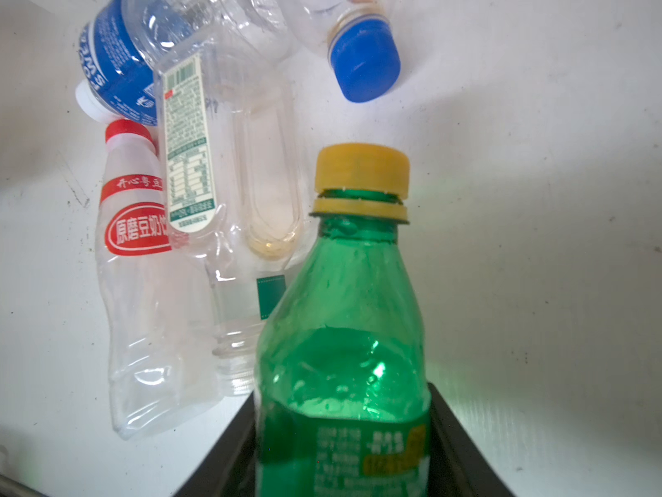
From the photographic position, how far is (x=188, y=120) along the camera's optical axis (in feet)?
0.454

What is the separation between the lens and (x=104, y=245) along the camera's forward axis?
173 millimetres

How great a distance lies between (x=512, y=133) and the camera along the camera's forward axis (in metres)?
0.125

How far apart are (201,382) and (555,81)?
0.720 feet

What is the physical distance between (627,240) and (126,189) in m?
0.259

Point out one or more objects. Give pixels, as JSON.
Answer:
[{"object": "green bottle", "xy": [341, 365]}]

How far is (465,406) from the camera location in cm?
13.1

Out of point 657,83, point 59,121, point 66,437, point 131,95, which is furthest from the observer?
point 59,121

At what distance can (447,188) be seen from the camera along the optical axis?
13.6 cm

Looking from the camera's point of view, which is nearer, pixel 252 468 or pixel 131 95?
pixel 252 468

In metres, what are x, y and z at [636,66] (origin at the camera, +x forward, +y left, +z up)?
(0.108, -0.125, 0.069)

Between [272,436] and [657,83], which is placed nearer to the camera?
[272,436]

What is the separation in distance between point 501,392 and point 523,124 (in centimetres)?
11.4

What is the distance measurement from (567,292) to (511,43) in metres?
0.109

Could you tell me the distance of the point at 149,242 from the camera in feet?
0.551

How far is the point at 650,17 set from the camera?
0.106 m

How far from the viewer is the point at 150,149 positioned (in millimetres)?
206

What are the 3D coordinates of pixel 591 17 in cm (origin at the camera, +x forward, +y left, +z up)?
(11.4, -11.3, 9.3)
